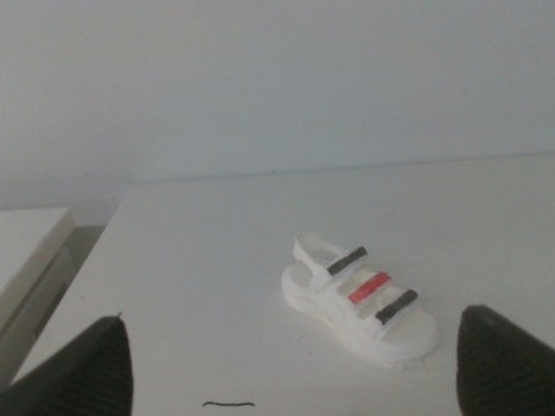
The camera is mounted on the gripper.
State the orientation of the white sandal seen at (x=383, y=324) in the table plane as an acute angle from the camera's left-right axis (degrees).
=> 48
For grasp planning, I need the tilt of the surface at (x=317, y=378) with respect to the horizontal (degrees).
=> 0
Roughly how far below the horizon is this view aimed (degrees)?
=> 27
